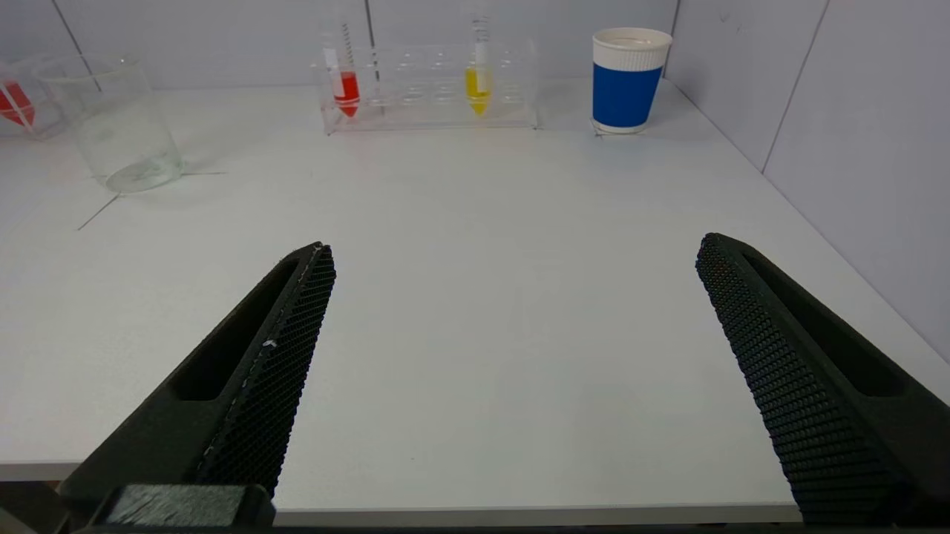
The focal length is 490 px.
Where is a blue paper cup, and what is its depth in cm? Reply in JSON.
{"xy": [631, 49], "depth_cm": 45.3}
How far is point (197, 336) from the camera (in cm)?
29.6
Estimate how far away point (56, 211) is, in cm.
41.8
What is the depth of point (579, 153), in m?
0.480
